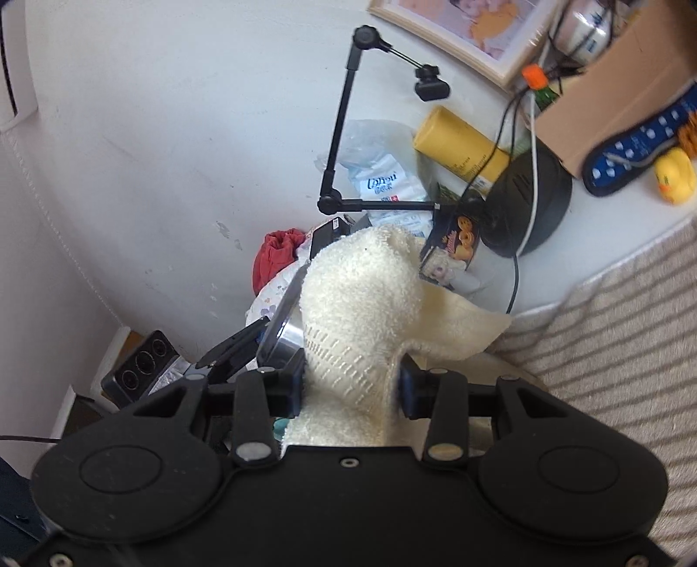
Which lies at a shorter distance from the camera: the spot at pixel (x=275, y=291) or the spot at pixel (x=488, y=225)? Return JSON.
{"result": "spot at pixel (x=488, y=225)"}
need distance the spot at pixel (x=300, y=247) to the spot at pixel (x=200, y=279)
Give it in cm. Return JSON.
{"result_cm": 79.3}
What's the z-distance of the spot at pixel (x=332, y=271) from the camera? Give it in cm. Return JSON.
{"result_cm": 13.5}
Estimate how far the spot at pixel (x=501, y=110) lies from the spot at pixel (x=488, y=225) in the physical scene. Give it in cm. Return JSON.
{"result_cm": 21.4}
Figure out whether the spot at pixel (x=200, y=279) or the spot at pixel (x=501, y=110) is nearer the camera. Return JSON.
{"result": "spot at pixel (x=501, y=110)"}
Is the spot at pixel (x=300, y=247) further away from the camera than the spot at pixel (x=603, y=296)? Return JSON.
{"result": true}
